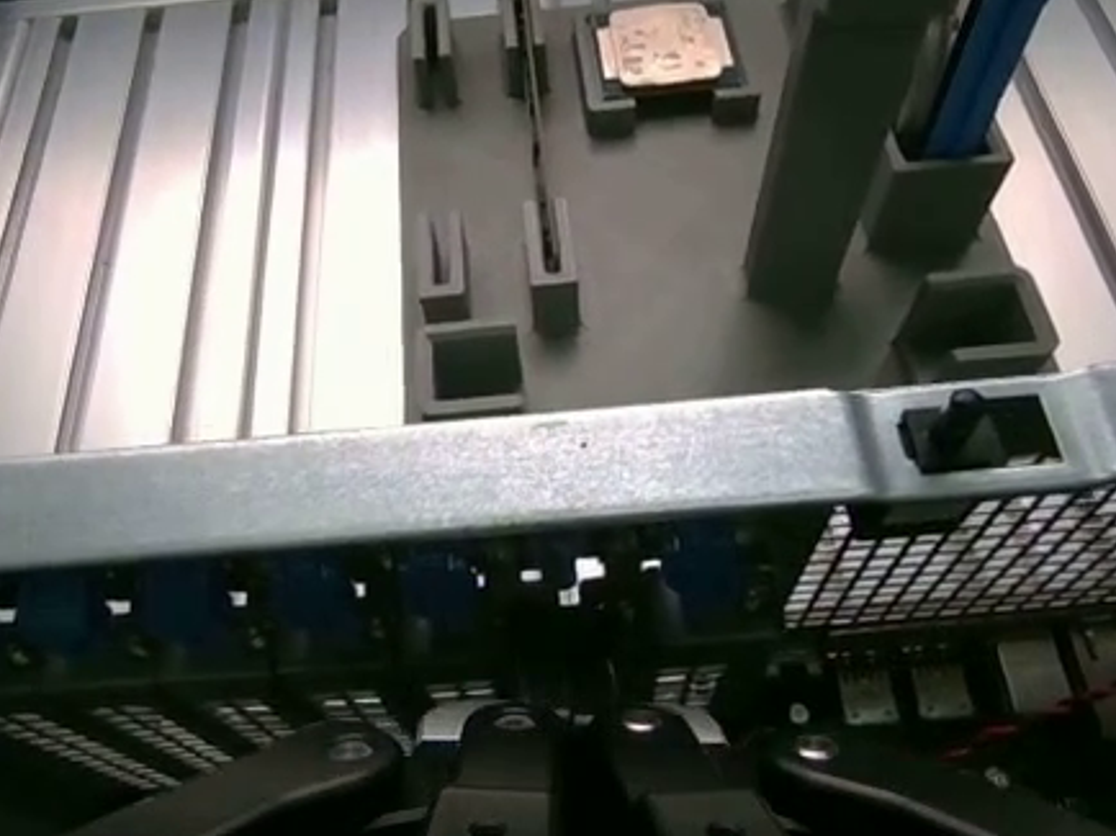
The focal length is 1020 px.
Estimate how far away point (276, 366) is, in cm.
35.4
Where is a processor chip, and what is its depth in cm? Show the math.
Position in the image: (662, 45)
Endpoints: (600, 51), (728, 39)
Apparent size = √((728 - 600)² + (51 - 39)²) = 129 px
Actual size ≈ 5.1 cm
Distance = focal length · actual size / apparent size = 1020 · 5.1 / 129 = 40.3 cm
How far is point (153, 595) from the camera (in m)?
0.162
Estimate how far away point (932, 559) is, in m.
0.194
